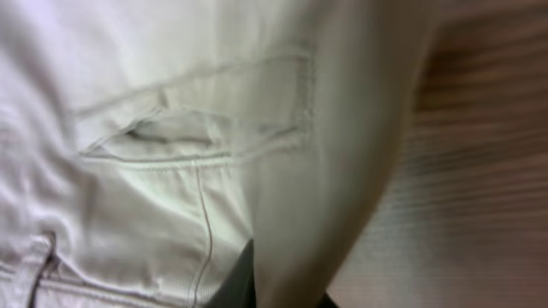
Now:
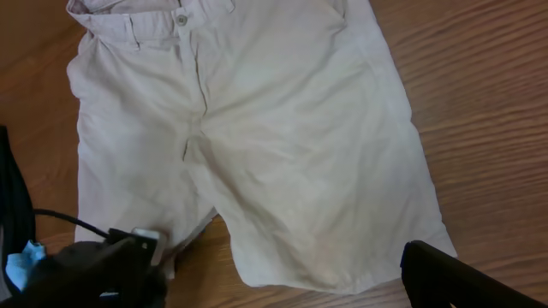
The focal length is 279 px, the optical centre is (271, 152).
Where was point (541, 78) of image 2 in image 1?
out of view
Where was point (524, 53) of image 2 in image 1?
out of view
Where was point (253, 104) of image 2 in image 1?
out of view
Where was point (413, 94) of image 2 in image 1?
out of view
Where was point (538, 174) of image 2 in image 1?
out of view
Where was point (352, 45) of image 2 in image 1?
out of view
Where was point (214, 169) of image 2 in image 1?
out of view
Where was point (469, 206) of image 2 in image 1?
out of view
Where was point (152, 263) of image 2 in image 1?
out of view
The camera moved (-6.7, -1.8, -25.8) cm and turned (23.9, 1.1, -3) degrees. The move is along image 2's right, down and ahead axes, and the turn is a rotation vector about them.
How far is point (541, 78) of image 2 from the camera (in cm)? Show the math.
Match in image 1: out of view, so can't triangulate
Depth ≈ 30.1 cm
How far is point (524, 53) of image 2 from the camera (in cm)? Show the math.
Match in image 1: out of view, so can't triangulate
Depth ≈ 30.6 cm
